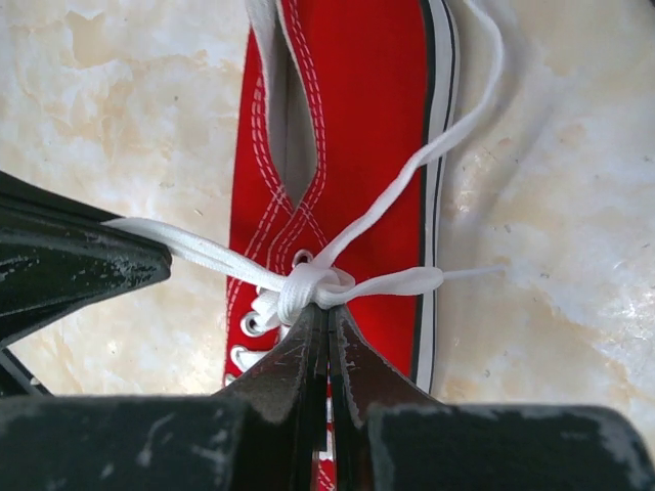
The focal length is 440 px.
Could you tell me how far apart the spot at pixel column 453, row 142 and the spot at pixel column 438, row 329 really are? approximately 7.8 centimeters
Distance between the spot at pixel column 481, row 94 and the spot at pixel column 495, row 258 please approximately 6.2 centimeters
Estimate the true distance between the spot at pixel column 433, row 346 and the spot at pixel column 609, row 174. approximately 9.1 centimeters
